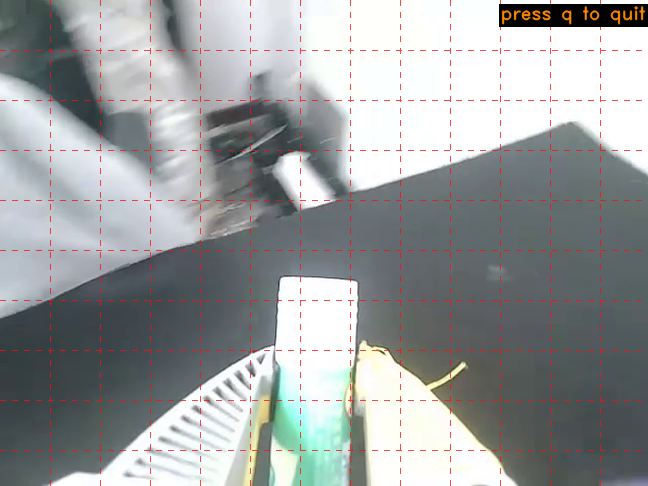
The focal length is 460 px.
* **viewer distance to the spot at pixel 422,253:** 19.0 inches.
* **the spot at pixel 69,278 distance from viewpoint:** 17.8 inches.
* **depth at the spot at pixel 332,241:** 19.3 inches.
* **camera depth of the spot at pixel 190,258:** 18.7 inches.
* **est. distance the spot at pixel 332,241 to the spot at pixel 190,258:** 5.8 inches.
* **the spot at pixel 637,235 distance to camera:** 19.9 inches.
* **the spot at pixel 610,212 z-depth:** 20.7 inches.
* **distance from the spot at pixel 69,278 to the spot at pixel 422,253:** 14.0 inches.
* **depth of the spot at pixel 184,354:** 16.2 inches.
